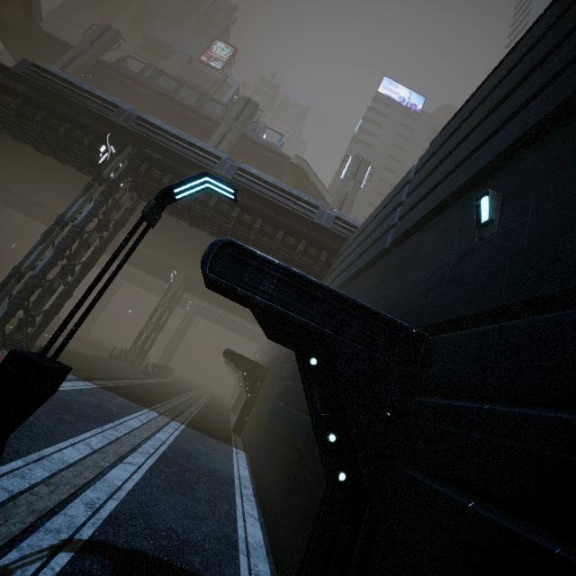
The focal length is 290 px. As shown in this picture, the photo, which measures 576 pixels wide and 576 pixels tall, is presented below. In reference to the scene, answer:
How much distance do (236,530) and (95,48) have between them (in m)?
42.4

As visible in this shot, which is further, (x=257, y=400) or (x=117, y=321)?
(x=117, y=321)

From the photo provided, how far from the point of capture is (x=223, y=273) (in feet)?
13.5

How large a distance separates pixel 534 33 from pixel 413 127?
6084 cm

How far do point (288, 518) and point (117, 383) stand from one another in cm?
1596

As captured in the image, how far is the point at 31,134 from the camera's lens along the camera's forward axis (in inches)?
613

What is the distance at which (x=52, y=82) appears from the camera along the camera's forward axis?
50.5ft

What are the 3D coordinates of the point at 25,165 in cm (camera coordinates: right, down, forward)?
(-2302, -1078, 2527)

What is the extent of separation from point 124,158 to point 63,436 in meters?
14.7

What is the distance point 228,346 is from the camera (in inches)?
2758

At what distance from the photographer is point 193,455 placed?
1130 centimetres

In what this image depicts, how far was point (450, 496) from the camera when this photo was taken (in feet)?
9.55

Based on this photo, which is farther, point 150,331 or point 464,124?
point 150,331

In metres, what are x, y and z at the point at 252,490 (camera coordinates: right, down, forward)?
(-1.29, 7.34, 10.41)

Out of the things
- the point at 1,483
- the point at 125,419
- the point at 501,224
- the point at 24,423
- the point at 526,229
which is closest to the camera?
the point at 526,229

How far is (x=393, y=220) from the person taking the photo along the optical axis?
9062 millimetres

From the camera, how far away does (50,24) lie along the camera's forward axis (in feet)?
198

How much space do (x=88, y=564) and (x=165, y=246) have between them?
2819cm

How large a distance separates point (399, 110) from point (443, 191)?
209 ft

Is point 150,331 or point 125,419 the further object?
point 150,331

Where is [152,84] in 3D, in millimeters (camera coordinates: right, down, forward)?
(-15182, -22849, 32281)

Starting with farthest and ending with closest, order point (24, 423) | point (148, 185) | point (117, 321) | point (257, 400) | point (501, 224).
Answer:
point (117, 321) → point (257, 400) → point (148, 185) → point (24, 423) → point (501, 224)

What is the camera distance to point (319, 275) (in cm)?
1675
